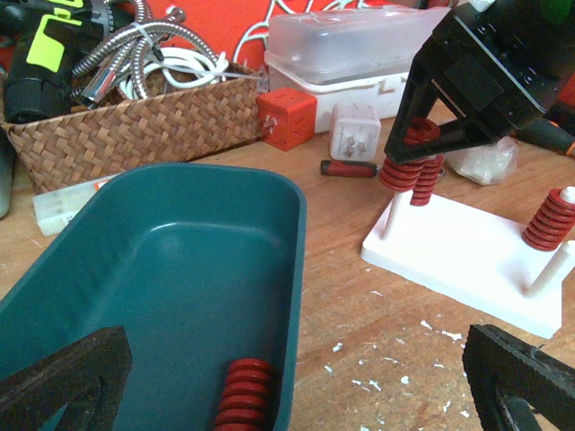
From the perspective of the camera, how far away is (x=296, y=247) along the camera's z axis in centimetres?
23.6

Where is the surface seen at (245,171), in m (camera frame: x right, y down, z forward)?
(-0.041, -0.042, 0.302)

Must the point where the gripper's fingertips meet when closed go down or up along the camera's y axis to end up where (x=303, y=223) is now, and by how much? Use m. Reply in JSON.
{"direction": "up", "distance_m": 0.031}

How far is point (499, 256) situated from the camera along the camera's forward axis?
0.309 m

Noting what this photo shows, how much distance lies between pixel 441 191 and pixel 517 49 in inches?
10.07

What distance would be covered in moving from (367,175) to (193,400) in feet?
0.994

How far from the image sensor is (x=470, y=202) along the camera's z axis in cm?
39.6

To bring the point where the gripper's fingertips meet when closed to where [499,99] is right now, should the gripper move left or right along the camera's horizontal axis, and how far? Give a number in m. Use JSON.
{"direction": "right", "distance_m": 0.097}

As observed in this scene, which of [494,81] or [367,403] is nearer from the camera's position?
[494,81]

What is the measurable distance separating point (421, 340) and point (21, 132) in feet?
1.247

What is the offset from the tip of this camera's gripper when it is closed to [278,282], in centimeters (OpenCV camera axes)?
(-1.3, 1.8, 19.4)

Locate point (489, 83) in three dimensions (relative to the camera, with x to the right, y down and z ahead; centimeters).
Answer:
(9.2, -6.4, 16.3)

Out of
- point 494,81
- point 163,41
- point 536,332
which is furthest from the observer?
point 163,41

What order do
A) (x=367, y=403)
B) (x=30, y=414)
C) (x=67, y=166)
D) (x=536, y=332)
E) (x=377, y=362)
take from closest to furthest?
(x=30, y=414)
(x=367, y=403)
(x=377, y=362)
(x=536, y=332)
(x=67, y=166)

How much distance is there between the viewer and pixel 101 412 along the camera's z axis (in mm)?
83

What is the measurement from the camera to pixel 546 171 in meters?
0.459

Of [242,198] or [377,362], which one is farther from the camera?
[242,198]

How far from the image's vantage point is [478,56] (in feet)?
0.525

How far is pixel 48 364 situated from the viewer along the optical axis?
0.228ft

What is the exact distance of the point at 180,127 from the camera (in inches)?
15.32

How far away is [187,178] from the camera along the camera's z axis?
31.0 cm

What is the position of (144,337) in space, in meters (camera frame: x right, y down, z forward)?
(-0.106, 0.083, 0.246)

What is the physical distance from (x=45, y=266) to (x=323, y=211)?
24.6cm

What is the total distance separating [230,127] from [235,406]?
32.1cm

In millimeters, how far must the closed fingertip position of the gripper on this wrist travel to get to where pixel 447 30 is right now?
157

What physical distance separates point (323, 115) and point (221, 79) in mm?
145

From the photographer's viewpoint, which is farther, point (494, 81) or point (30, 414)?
point (494, 81)
